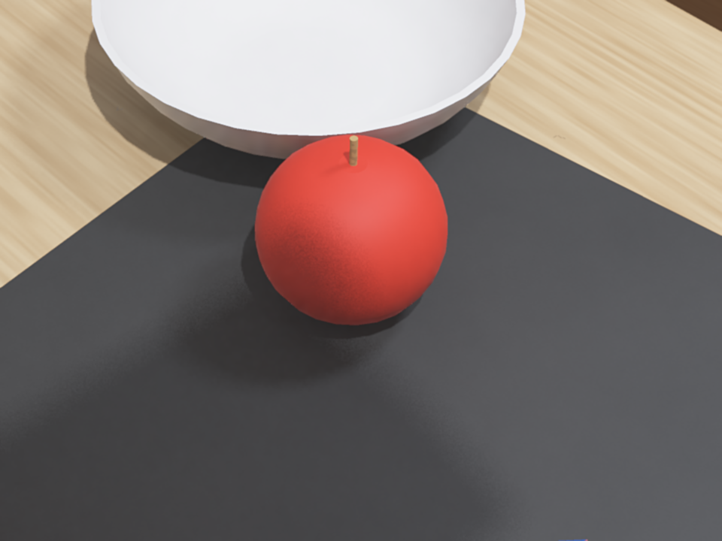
Query: If I'm looking through this camera, how far away is the bowl at pixel (307, 64)?
Result: About 56.7 cm.
Query: please estimate depth for the spot at (405, 85)
Result: About 55.8 cm.
Query: Quick one: depth of the spot at (401, 53)?
Result: About 57.2 cm.
Query: Tell me the distance between the camera and the spot at (192, 128).
Result: About 49.8 cm.
Query: In terms of depth, which comes first from the camera: the spot at (111, 531) or the spot at (204, 6)?
Result: The spot at (111, 531).
